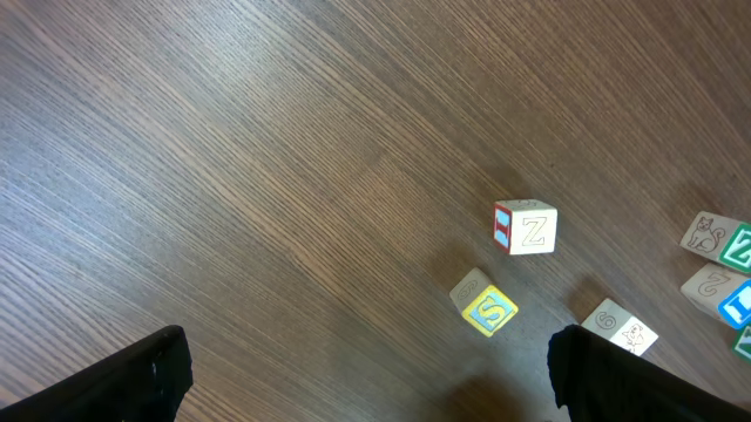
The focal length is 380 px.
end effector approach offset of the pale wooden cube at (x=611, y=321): 14.3 centimetres
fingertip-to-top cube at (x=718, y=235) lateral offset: right by 24.1 centimetres
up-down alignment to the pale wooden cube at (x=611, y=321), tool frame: down by 12.2 centimetres
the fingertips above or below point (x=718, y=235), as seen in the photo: below
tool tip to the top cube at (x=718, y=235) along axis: 16.2 centimetres
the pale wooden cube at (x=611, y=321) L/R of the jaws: right
